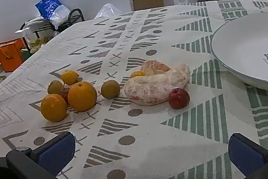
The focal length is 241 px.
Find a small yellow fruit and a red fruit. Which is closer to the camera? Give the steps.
Small yellow fruit: at (137, 74), depth ≈ 33.5 cm
Red fruit: at (179, 98), depth ≈ 27.8 cm
Comparison: 27.8 < 33.5
Closer: red fruit
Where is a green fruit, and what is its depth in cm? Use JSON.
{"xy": [110, 88], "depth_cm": 32.8}
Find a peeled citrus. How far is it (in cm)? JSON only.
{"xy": [156, 83], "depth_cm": 30.5}
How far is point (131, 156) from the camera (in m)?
0.238
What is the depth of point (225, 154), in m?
0.212
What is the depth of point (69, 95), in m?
0.319
